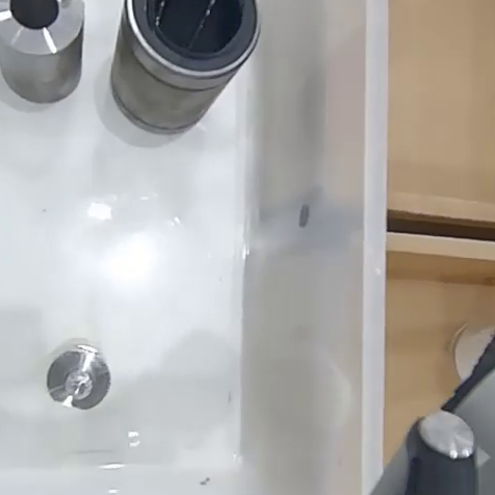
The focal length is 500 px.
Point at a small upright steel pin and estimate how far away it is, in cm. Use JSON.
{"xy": [76, 376], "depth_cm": 19.5}
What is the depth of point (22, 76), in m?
0.21
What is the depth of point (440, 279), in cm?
27.5
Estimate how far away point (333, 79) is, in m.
0.19
